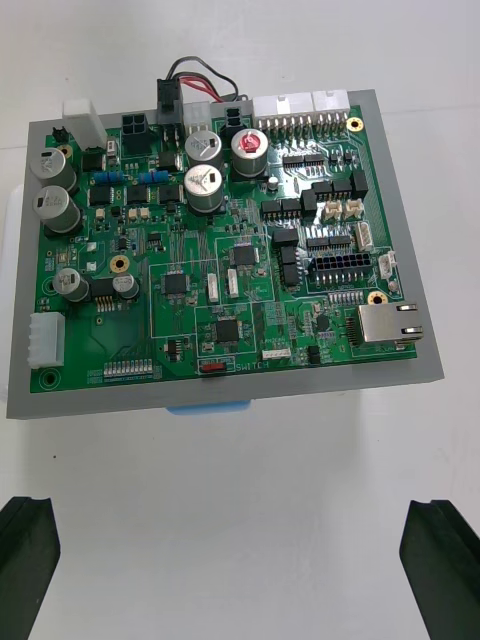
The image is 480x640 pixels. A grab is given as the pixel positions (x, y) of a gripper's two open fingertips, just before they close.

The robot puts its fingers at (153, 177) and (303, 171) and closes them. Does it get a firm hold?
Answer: Yes

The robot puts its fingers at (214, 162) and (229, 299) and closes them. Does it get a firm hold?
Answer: No

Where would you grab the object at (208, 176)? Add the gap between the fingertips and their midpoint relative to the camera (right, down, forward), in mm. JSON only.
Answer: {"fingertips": [[165, 182], [291, 171]], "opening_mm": 63, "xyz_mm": [-3, -71, 194]}

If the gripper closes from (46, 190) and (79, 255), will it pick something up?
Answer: No

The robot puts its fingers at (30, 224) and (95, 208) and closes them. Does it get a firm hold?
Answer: Yes

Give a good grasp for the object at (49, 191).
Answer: [[21, 213], [104, 217]]

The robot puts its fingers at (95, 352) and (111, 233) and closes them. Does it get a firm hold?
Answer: Yes

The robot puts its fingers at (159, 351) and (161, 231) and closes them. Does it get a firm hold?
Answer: No

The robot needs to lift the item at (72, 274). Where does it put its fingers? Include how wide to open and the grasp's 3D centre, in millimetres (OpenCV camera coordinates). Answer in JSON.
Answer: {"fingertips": [[34, 255], [168, 328]], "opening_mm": 76, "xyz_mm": [-62, -14, 181]}

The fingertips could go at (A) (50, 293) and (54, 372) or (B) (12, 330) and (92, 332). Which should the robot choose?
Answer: B

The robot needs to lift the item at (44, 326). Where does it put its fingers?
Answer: [[13, 344], [88, 340]]

